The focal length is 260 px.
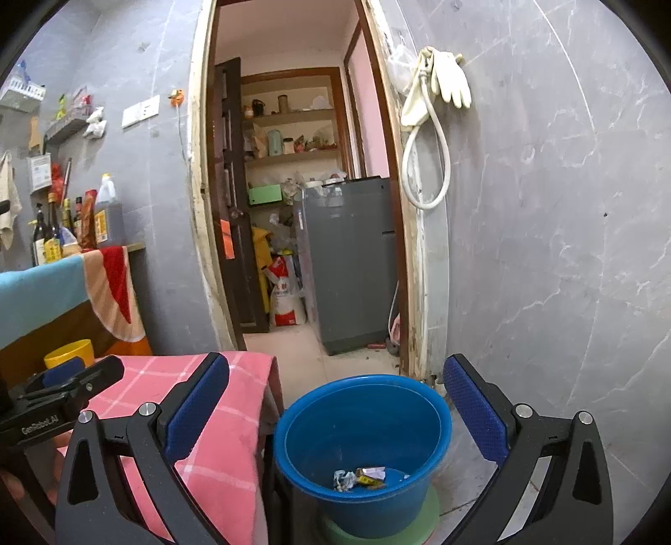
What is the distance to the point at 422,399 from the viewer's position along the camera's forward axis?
14.22 inches

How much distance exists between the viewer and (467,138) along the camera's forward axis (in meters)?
0.573

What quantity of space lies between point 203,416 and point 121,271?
0.691 metres

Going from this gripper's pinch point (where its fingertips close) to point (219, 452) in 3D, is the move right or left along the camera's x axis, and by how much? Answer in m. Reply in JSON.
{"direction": "left", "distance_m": 0.115}

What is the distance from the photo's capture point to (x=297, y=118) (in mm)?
1754

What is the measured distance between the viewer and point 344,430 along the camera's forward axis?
439 millimetres

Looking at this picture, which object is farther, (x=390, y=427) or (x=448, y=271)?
(x=448, y=271)

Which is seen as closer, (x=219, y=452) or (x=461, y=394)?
(x=461, y=394)

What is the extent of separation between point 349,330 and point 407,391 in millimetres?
844

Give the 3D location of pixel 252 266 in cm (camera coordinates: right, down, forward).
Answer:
(-49.1, -8.2, 151.6)

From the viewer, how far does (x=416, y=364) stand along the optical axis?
925 mm

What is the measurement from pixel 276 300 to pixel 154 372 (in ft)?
4.198

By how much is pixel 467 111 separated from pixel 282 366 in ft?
4.214

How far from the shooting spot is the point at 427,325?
2.887ft

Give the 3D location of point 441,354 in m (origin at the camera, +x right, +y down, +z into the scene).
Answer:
(0.421, 0.293, 0.910)

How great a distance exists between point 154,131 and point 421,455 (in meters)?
1.136

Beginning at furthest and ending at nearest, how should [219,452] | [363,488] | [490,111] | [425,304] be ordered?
[425,304]
[490,111]
[363,488]
[219,452]

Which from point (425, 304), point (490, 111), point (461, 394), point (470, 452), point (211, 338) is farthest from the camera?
point (425, 304)

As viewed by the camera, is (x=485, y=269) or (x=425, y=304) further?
(x=425, y=304)

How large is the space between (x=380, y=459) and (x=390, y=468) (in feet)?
0.119

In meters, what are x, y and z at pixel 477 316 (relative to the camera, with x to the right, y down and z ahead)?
(0.437, 0.113, 0.689)

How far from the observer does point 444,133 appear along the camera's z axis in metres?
0.671

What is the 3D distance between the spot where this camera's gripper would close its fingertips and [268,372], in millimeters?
303

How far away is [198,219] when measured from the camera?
2.300 ft

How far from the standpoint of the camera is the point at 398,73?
59.9 cm

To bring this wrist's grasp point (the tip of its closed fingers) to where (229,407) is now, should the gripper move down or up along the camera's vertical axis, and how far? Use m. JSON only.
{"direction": "down", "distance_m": 0.119}

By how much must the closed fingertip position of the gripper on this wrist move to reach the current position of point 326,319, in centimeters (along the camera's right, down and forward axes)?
(-3.0, 15.1, 106.6)
